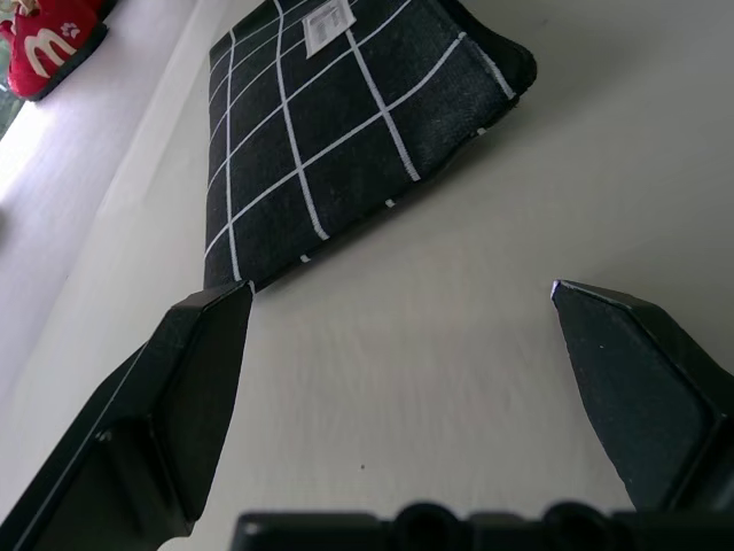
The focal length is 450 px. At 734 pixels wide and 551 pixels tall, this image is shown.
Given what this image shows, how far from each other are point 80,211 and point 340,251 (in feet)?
0.78

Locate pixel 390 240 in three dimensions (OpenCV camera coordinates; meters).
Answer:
(0.008, -0.011, 0.146)

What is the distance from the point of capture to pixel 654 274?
102 millimetres

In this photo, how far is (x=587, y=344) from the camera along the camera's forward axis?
89 mm

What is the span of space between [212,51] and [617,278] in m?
0.28

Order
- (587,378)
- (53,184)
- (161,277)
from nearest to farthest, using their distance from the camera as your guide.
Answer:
(587,378) → (161,277) → (53,184)

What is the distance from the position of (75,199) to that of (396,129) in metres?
0.28

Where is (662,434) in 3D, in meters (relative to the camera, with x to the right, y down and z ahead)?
(0.045, 0.024, 0.068)

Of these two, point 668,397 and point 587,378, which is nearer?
point 668,397

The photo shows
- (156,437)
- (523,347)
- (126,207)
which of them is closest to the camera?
(156,437)

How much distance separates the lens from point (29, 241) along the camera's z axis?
334mm

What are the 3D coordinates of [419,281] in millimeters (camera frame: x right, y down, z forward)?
(16, 2, 135)

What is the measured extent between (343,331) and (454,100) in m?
0.08

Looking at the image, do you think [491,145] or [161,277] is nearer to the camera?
[491,145]

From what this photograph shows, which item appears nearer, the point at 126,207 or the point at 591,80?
the point at 591,80

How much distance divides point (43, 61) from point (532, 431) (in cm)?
62.2

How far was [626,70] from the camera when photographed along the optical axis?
0.417 ft

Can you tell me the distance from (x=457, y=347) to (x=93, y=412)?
0.08 m

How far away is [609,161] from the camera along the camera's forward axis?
0.12 meters

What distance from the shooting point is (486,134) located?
141 millimetres

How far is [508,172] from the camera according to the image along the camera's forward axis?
0.13 metres

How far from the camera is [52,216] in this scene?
0.33m

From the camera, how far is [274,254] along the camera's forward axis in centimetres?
16.2
